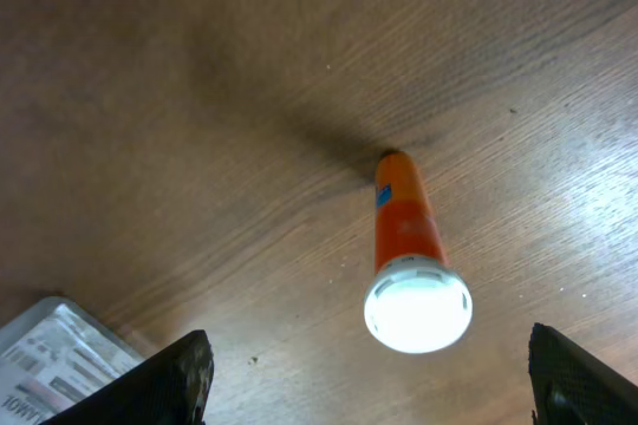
how far is the white cap off the gripper centerline, left or right (centimetres)? Format: JSON Use signs: + is right.
=> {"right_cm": 2.0}
Distance from the jaw tips to the white cap along the approach axis (centimetres)? Format: JSON
=> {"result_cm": 2.5}
